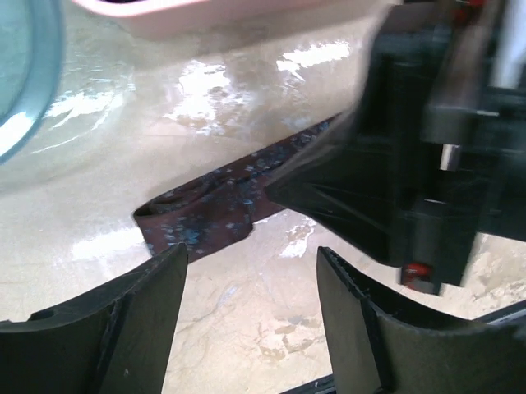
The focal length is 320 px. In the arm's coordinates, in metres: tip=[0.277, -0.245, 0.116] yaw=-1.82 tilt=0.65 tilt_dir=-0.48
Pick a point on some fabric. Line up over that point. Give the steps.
Fabric: pixel (210, 213)
Going straight down, the gripper lands at: (236, 215)
Gap right in the picture ≈ -0.017 m
Gap up in the picture ≈ 0.003 m
Picture right, in the arm's axes = (cos(yaw), sin(yaw)) = (cos(-1.82), sin(-1.82)) = (-0.247, -0.969)
Picture up, in the arm's axes = (-sin(yaw), cos(yaw)) = (0.969, -0.247)
Move = gap right · picture right + gap up · picture up = -0.017 · (-0.247, -0.969) + 0.003 · (0.969, -0.247) = (0.007, 0.016) m
Target = tip + move = (0.277, -0.245) + (0.007, 0.016) = (0.284, -0.229) m
Distance to move = √(0.007² + 0.016²) = 0.017 m
Already lined up (within 0.02 m)? 0.017 < 0.02, so yes
